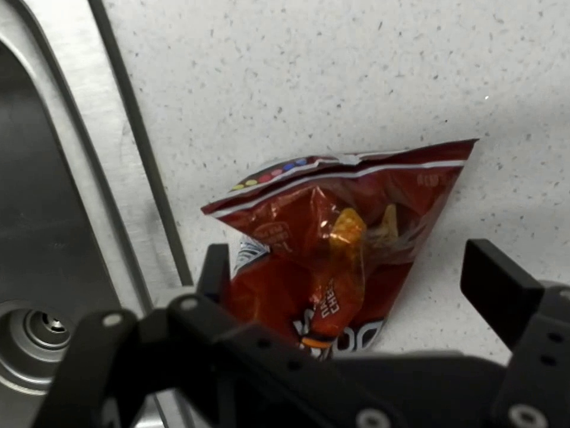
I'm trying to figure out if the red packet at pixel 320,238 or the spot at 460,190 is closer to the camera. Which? The red packet at pixel 320,238, it seems.
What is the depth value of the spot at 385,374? Maybe 9 centimetres.
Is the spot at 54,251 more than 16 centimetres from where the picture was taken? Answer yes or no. yes
